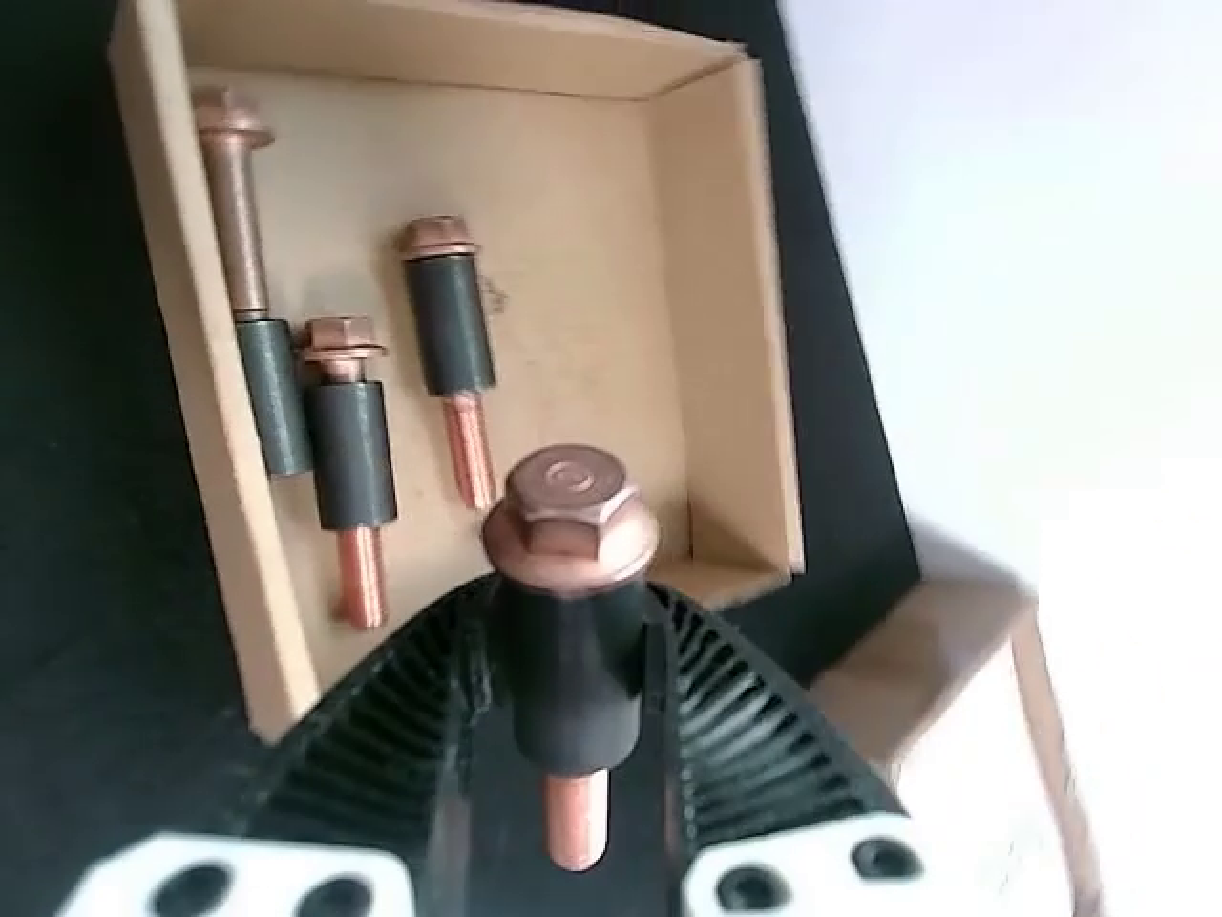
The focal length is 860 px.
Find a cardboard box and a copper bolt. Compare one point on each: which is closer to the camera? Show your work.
Cardboard box: pixel (596, 151), depth ≈ 26.1 cm
Copper bolt: pixel (231, 128), depth ≈ 18.4 cm
Comparison: 18.4 < 26.1
Closer to the camera: copper bolt
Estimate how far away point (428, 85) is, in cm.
22.7
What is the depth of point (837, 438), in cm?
34.7
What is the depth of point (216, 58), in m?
0.189
